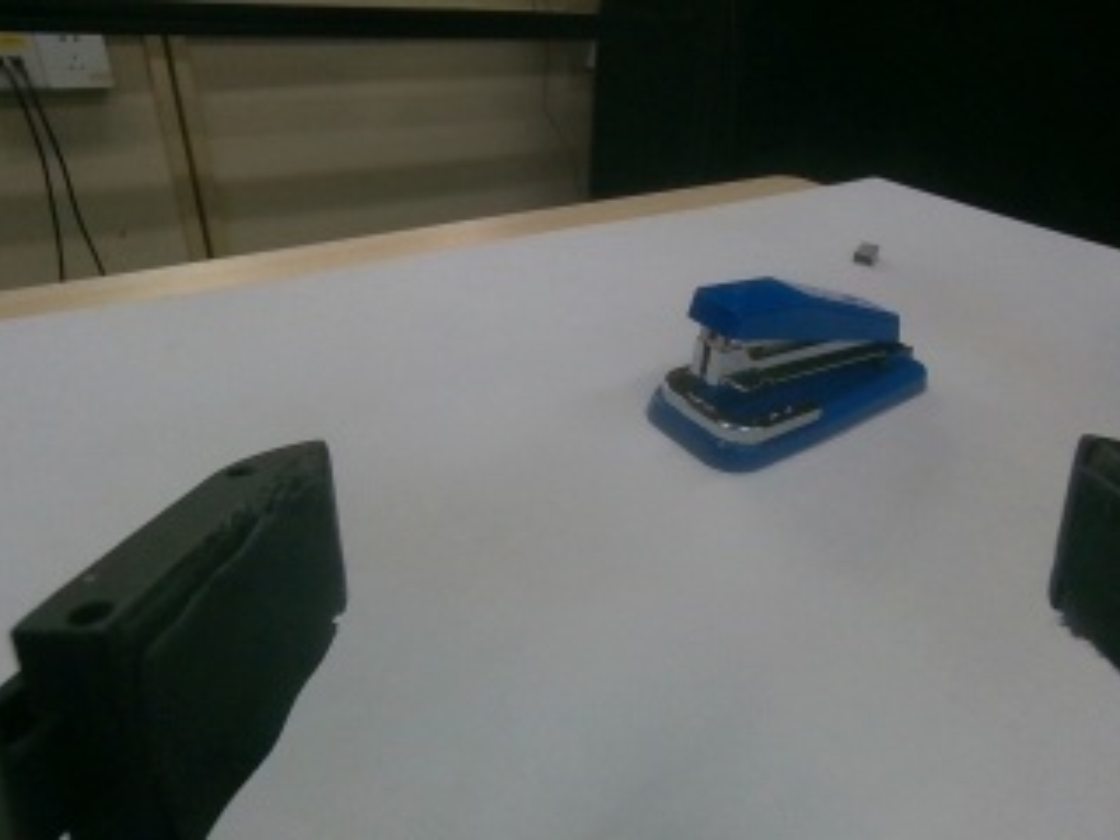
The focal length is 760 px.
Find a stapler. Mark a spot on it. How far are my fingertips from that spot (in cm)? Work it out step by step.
Where the fingertips would meet: pixel (684, 470), depth ≈ 11.4 cm
Stapler: pixel (803, 365), depth ≈ 31.2 cm
Forward = object depth - fingertip depth = 31.2 - 11.4 = 19.8 cm
Right of the fingertips ≈ 6.5 cm
Down from the fingertips ≈ -3.0 cm
Straight-line distance = √(forward² + right² + down²) = √(19.8² + 6.5² + (-3.0)²) = 21.1 cm
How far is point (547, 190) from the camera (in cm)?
190.1
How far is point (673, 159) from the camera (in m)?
1.456
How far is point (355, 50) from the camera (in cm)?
144.2
